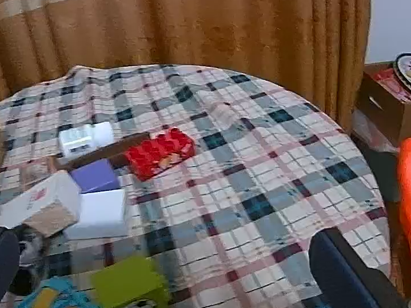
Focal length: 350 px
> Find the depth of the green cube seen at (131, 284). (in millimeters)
198 millimeters
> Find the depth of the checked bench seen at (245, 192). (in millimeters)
284 millimeters
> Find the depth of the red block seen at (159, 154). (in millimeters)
331 millimeters
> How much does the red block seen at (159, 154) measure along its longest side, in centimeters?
6.6 centimeters
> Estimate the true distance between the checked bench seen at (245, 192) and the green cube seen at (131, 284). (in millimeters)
130 millimeters
